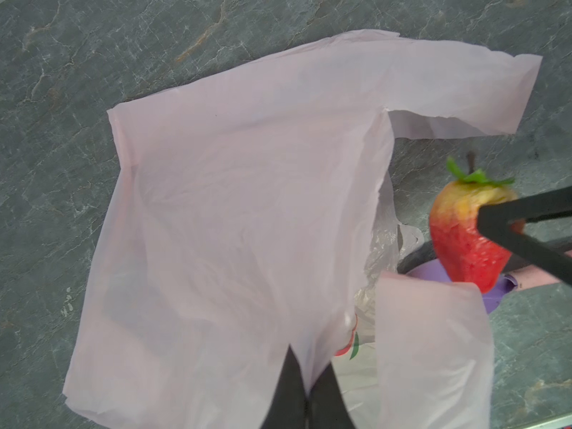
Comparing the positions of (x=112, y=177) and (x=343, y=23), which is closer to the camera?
(x=343, y=23)

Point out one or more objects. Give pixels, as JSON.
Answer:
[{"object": "red-and-yellow strawberry", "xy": [466, 238]}]

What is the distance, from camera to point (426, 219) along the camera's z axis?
0.258 metres

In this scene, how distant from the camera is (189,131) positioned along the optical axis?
29.9cm

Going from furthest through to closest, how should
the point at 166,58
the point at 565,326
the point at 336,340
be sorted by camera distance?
the point at 166,58
the point at 565,326
the point at 336,340

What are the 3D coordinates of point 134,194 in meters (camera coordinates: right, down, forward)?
(-0.185, -0.024, 0.307)

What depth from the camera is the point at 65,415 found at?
13.08 inches

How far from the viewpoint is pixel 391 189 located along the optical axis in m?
0.265

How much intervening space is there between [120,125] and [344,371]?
0.393 m

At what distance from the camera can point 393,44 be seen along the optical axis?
0.250 metres

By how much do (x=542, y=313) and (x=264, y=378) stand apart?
0.295m

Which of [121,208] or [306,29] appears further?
[121,208]

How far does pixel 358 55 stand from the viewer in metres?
0.262

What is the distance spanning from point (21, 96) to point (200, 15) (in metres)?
0.276

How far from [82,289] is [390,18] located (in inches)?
19.50

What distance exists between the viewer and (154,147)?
306 millimetres

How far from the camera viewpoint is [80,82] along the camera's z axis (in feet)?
1.113

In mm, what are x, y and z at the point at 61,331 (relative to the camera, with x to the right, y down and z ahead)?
(-294, 144, 336)
